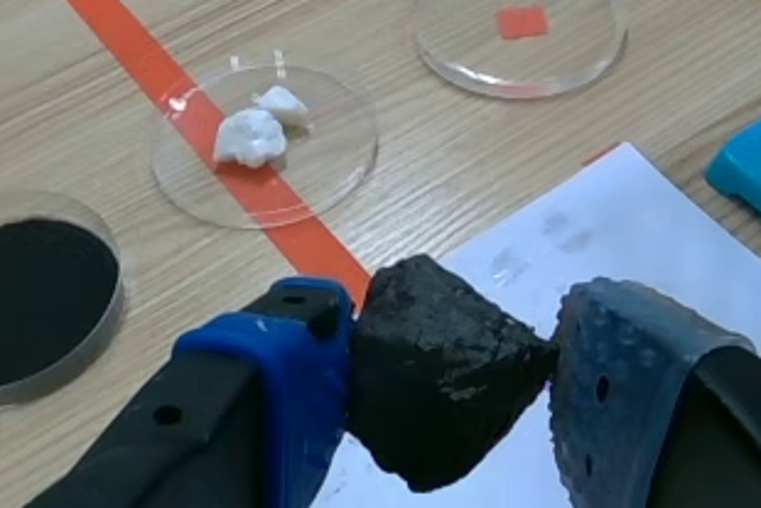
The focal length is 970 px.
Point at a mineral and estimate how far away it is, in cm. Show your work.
Location: (438, 366)
Endpoints: (371, 456), (482, 297)
Size in pixels = √((482 − 371)² + (456 − 297)²) = 194 px
Physical size ≈ 3.0 cm
Depth = focal length × physical size ÷ size in pixels = 970 × 3.0 ÷ 194 = 15.0 cm
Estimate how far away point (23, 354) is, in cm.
33.7
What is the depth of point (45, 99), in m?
0.418
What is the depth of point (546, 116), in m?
0.393
